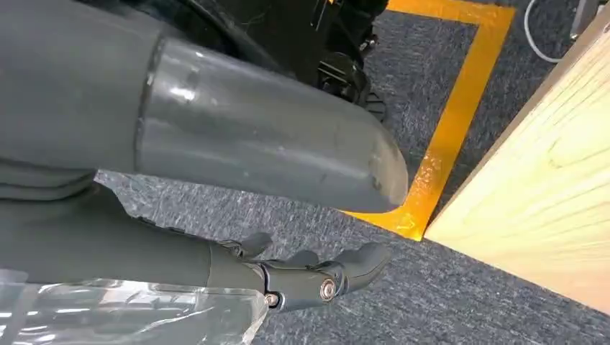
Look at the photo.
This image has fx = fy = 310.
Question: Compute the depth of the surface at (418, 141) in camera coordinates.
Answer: 28.3 in

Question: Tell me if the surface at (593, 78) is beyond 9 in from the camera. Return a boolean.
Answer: false

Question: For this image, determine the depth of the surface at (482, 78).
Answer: 28.9 in

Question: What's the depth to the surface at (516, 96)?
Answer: 27.5 in

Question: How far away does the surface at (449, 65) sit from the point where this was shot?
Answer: 30.1 in

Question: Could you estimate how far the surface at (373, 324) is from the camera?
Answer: 24.4 in

